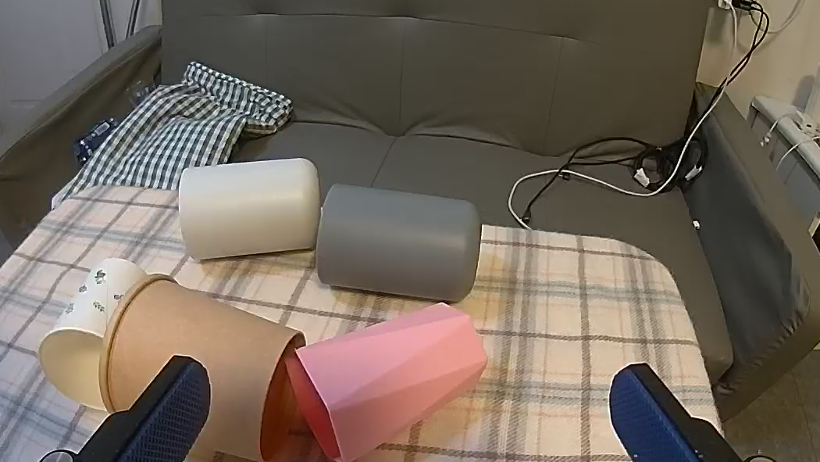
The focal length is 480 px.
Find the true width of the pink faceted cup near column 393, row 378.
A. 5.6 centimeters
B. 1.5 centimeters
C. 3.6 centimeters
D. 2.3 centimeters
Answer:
A
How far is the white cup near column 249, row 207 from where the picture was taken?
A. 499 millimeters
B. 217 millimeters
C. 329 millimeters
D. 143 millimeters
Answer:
C
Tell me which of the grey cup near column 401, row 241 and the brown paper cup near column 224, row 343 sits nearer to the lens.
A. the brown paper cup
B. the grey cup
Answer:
A
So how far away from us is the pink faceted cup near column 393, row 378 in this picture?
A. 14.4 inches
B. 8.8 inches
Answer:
B
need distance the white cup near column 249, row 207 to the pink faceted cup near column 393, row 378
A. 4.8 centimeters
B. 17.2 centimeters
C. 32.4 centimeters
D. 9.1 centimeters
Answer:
B
